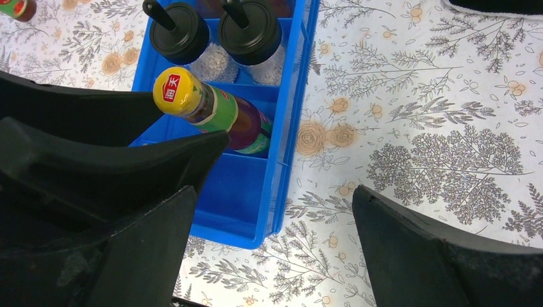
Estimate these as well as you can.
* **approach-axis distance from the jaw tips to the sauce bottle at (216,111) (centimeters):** 8.2
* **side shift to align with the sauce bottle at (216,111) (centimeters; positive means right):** -4.4
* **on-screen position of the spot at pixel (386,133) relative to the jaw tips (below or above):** above
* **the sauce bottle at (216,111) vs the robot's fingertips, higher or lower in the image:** higher
